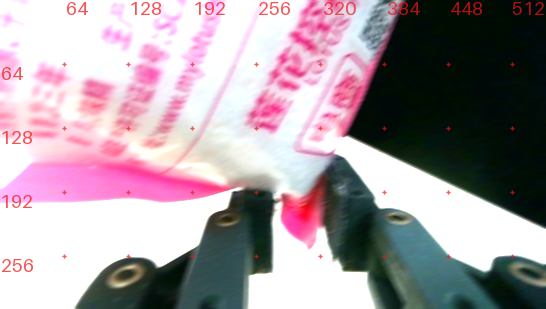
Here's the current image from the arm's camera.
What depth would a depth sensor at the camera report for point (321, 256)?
Approx. 190 mm.

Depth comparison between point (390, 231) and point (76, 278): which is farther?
Point (76, 278).

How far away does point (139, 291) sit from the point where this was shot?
Approx. 52 mm.

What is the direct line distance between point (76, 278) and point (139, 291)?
Approx. 130 mm.

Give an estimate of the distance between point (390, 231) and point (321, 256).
Approx. 134 mm.

